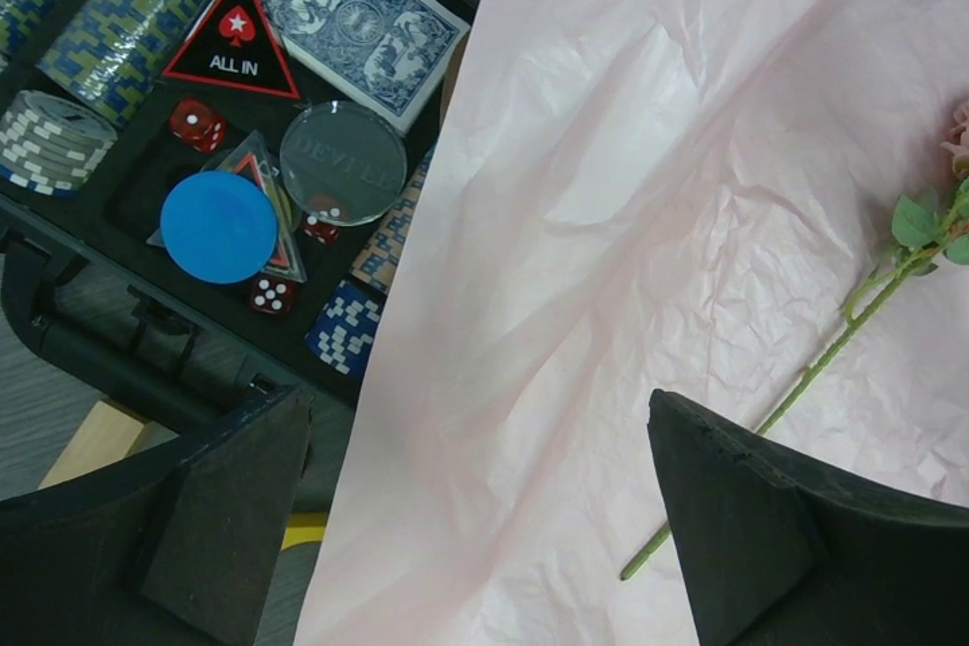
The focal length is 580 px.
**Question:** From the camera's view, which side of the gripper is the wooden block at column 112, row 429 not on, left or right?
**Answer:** right

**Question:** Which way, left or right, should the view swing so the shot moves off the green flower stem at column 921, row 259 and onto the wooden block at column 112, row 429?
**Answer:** left

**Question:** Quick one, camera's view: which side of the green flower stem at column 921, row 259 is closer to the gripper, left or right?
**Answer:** left

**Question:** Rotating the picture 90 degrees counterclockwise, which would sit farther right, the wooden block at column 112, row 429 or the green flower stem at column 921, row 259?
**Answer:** the wooden block

